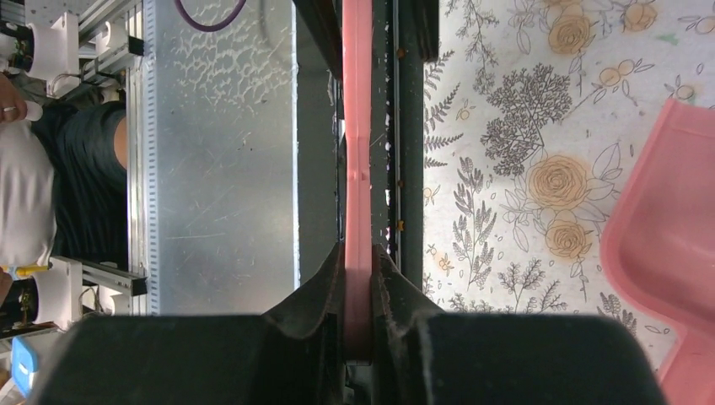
- the pink dustpan left-right relation to gripper: right
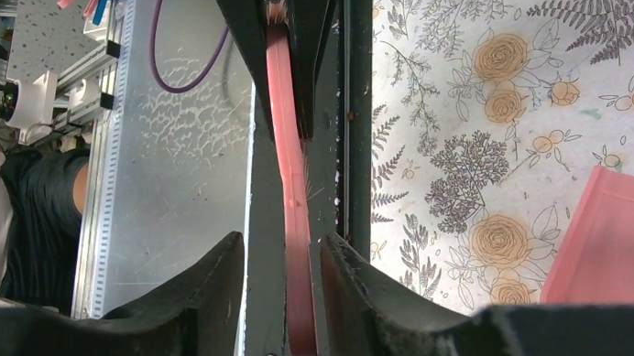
- the pink dustpan near (610, 265) left-right relation to gripper: right
